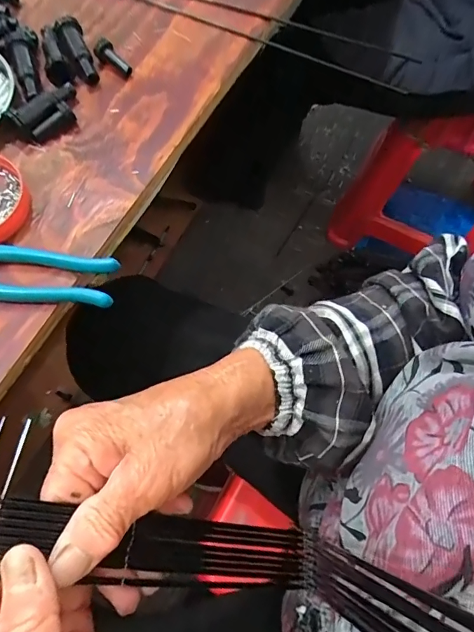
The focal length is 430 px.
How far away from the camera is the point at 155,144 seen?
1.236 ft

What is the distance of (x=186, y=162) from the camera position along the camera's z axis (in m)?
1.226

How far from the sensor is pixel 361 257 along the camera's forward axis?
1.044 m

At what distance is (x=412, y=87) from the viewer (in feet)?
2.361

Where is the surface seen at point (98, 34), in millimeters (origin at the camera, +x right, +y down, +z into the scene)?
(-138, -279, 426)

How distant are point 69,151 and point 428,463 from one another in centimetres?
35.5

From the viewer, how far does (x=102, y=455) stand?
20.8 cm

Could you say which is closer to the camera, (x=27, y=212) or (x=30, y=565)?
(x=30, y=565)

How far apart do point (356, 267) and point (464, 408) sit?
0.875 meters

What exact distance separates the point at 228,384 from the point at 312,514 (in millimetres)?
180

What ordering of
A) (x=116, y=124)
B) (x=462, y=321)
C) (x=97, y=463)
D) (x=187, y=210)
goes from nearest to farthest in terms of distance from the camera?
(x=97, y=463) < (x=462, y=321) < (x=116, y=124) < (x=187, y=210)

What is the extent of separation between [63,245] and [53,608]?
23.8 centimetres

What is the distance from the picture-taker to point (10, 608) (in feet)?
0.568

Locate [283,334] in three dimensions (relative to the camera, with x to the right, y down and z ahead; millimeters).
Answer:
(28, 11, 261)

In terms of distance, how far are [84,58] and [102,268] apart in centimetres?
22.5

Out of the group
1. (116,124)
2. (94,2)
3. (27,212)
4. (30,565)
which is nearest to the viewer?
(30,565)

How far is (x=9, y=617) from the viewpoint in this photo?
17.0 centimetres

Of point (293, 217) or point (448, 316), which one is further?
point (293, 217)

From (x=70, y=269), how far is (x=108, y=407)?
0.142m

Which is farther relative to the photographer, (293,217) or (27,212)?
(293,217)

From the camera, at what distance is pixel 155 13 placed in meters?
0.446

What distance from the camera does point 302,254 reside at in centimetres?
129.5

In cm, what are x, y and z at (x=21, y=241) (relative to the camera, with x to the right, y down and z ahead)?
(-16.4, -5.7, 32.9)
